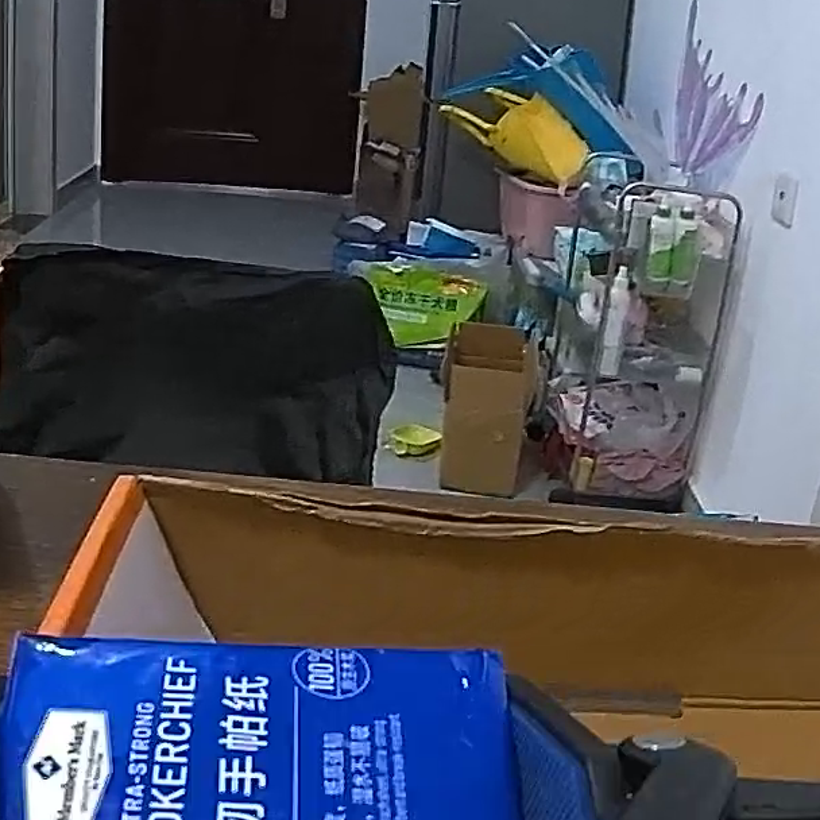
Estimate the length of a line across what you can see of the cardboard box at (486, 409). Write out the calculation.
Physical size ≈ 17.0 cm
Edges: (445, 404), (528, 414)
Size in the image = √((528 − 445)² + (414 − 404)²) = 84 px
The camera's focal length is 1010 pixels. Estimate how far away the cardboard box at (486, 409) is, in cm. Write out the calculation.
Distance = focal length × physical size / size in the image = 1010 × 17.0 / 84 = 204.4 cm
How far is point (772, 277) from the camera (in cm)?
160.6
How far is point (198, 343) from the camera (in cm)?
112.5
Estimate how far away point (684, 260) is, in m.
1.675
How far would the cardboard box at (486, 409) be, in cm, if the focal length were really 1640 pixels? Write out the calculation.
Distance = focal length × physical size / size in the image = 1640 × 17.0 / 84 = 331.9 cm
